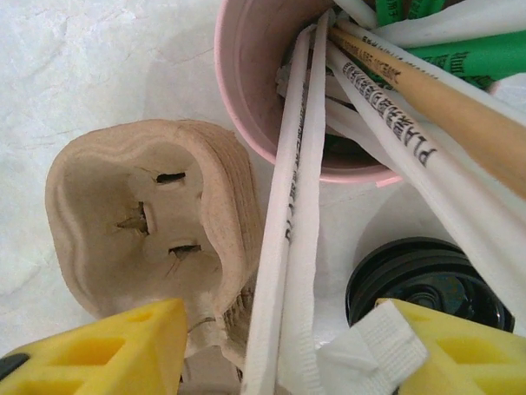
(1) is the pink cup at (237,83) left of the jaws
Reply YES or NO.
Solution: YES
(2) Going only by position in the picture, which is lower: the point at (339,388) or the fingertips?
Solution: the point at (339,388)
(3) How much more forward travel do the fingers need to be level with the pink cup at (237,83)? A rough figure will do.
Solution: 0.07 metres
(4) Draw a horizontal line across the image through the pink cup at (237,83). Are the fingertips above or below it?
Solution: below
